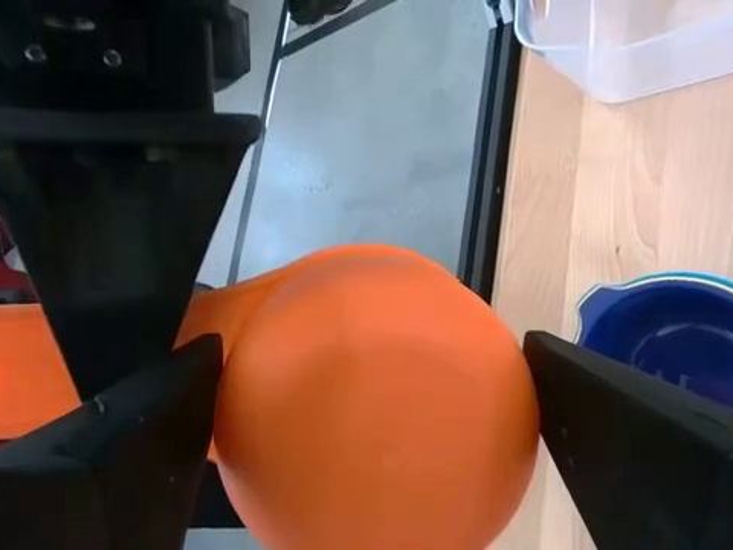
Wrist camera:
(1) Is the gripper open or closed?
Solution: Closed around an object
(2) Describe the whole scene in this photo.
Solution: A black gripper holds a rounded orange object close to the camera. To the right, a dark blue round container and a clear plastic container sit on a light wooden surface. A grey panel edged with black strips is visible in the background.
(3) How far must I translate sideways so my jaws align with the orange measuring cup at [367, 399]?
Solution: 0.4 cm left
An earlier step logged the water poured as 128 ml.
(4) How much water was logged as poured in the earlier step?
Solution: The earlier step logged 128 ml of water.
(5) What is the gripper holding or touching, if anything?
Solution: It is holding a smooth, rounded orange object.
